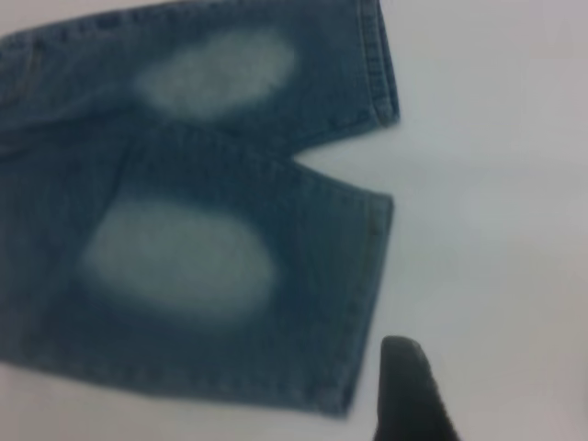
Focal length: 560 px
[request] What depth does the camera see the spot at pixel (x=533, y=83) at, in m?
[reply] I'd estimate 0.507 metres.
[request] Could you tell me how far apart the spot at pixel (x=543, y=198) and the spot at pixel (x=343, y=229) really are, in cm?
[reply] I get 16.2 centimetres.
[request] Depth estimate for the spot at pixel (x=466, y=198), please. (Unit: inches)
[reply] It's roughly 18.3 inches from the lens.
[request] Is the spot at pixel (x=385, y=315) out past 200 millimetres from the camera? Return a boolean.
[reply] True
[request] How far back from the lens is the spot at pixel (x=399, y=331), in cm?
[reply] Approximately 42.2 centimetres.
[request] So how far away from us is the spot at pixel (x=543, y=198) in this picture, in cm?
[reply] Roughly 45.3 centimetres from the viewpoint.
